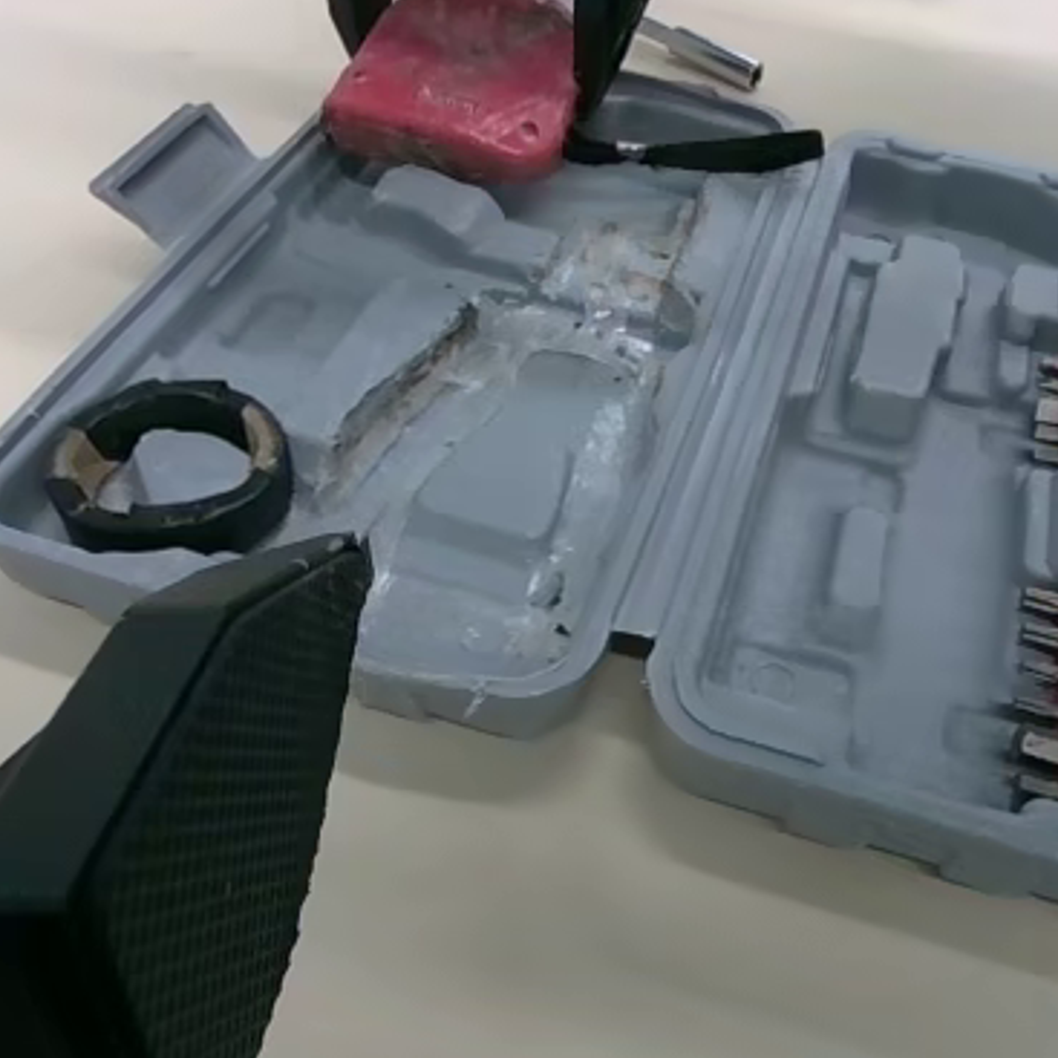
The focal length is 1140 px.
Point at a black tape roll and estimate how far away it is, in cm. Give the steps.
Location: (226, 523)
Edges: (50, 467), (289, 467)
Apparent size = 289 - 50 = 239 px
Actual size ≈ 4.3 cm
Distance = focal length × actual size / apparent size = 1140 × 4.3 / 239 = 20.5 cm
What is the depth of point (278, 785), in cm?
8.1
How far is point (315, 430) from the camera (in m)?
0.23
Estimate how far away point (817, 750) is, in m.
0.17
